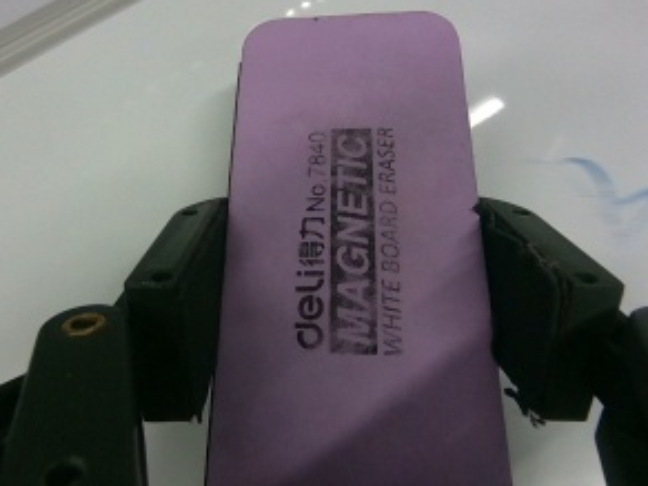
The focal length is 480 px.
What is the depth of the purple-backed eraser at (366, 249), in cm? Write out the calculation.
Actual span ≈ 4.4 cm
Edge pixels: (227, 249), (480, 249)
Apparent span = 480 - 227 = 253 px
Distance from the camera = focal length × actual span / apparent span = 480 × 4.4 / 253 = 8.3 cm
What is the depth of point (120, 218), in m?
0.13
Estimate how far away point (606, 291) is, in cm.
6.4
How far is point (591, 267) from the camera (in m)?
0.07
